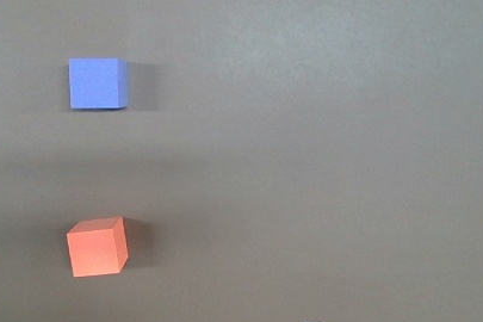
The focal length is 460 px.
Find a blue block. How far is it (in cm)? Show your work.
Position in the image: (96, 79)
Endpoints: (69, 84), (126, 82)
Size in the image = √((126 - 69)² + (84 - 82)²) = 57 px
Real size ≈ 7.0 cm
Depth = focal length · real size / size in the image = 460 · 7.0 / 57 = 56.5 cm
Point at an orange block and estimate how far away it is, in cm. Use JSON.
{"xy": [96, 242], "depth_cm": 59.3}
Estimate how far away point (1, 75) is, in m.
0.627
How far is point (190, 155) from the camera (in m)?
0.632
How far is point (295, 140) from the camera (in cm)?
62.3
